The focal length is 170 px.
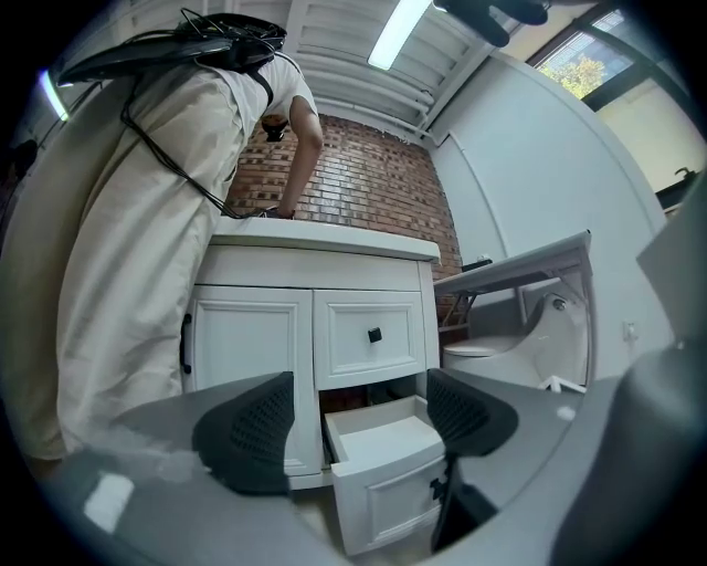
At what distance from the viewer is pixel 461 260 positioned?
1171 millimetres

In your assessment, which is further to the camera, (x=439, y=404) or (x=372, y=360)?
(x=372, y=360)

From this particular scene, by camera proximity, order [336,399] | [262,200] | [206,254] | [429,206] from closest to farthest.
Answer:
[206,254], [336,399], [262,200], [429,206]

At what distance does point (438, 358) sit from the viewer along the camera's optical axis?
416 millimetres

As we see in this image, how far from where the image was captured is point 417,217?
112.0 centimetres

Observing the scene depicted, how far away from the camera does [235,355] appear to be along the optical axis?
0.281m

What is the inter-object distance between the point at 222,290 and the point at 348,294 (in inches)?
10.78

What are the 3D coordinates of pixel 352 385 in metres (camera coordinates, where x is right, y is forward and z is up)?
(-0.007, 0.335, -0.220)

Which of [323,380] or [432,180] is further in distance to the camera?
[432,180]

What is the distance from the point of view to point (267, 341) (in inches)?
12.09

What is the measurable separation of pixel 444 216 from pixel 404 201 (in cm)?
38.9

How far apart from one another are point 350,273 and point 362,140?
144.5cm

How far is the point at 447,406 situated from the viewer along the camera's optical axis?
0.206 feet

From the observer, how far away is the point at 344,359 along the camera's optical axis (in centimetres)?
34.7

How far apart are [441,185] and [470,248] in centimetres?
69.9

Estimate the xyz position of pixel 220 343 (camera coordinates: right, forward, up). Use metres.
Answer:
(-0.276, 0.275, -0.118)

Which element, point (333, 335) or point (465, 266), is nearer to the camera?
point (333, 335)

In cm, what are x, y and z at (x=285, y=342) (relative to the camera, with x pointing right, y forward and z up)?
(-14.5, 31.7, -11.6)

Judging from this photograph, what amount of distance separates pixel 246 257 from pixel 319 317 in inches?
8.18

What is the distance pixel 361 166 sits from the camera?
1.085m

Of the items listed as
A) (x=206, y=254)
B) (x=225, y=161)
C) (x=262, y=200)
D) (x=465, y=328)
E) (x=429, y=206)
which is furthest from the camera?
(x=429, y=206)

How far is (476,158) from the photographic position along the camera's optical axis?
95.4cm

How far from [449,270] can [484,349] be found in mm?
718
